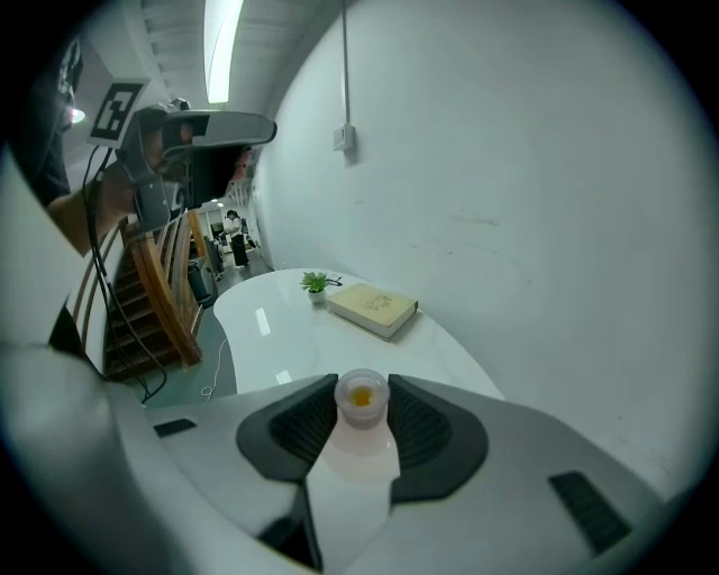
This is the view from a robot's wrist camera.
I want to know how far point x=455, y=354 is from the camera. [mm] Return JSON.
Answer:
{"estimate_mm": 325}
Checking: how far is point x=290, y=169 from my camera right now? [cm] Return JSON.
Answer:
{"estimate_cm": 112.7}
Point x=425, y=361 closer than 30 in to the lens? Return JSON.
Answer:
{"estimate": true}
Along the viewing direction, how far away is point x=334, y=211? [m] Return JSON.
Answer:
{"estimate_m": 0.785}
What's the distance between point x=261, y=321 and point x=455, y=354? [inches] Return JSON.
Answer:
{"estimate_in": 20.7}
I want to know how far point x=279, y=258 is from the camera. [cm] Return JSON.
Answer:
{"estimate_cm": 230.9}
